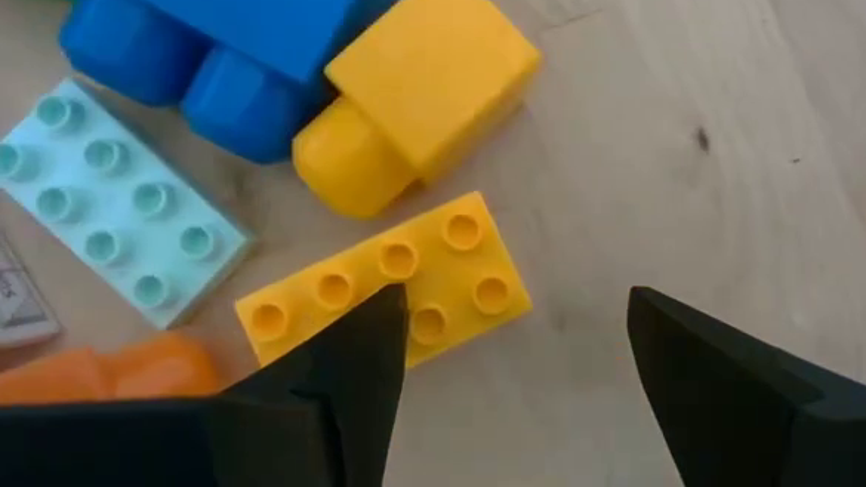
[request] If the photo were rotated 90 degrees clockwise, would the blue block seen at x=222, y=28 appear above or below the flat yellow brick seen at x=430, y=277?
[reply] Above.
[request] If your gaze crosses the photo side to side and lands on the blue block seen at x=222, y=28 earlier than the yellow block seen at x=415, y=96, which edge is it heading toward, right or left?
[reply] Right.
